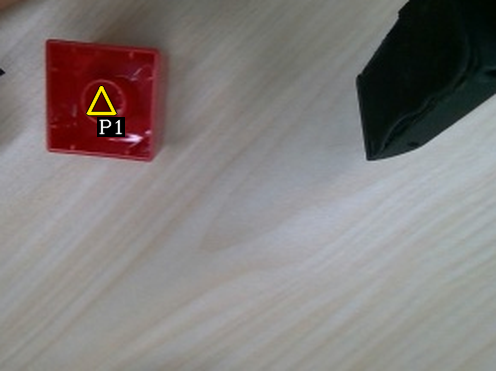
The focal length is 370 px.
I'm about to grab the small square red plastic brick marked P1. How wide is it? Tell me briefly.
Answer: Roughly 0.033 meters.
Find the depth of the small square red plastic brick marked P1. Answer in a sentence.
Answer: Its depth is about 0.111 meters.
